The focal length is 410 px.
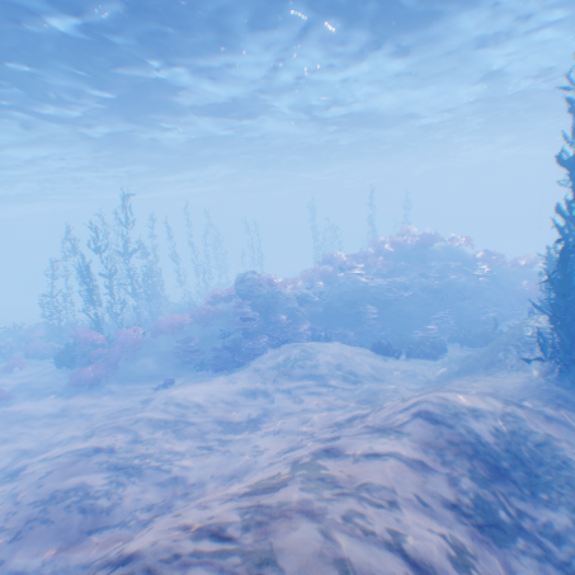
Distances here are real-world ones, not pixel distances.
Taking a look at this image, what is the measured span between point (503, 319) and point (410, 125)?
20265 millimetres

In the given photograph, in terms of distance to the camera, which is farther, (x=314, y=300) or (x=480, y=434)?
(x=314, y=300)

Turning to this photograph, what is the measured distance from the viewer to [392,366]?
1357 centimetres

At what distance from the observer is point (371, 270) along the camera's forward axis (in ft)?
73.9

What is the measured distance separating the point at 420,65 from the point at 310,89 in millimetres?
5572

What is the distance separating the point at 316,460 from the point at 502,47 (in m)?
22.4

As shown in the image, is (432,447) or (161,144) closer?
(432,447)

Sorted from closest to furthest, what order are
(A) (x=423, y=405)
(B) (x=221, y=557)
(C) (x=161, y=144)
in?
(B) (x=221, y=557) < (A) (x=423, y=405) < (C) (x=161, y=144)

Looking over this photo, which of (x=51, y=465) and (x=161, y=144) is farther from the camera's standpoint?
(x=161, y=144)

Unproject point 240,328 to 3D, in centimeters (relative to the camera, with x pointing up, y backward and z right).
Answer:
(-170, -1641, -194)

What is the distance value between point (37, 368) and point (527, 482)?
21.5m

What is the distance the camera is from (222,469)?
7149 millimetres

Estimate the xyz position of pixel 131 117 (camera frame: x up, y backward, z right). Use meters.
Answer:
(9.58, -23.33, -8.91)

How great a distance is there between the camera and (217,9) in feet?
44.9

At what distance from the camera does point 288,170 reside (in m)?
50.9

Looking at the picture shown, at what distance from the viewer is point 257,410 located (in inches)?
416

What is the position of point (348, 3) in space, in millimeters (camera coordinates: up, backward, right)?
(9537, -14371, 2018)

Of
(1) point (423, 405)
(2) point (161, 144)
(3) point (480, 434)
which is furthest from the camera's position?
(2) point (161, 144)

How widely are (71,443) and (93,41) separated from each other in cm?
1356

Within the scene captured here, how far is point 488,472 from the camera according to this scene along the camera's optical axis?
5093mm

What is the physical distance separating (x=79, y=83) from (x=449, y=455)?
2017cm

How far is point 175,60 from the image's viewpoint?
666 inches

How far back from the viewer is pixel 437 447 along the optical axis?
529 centimetres
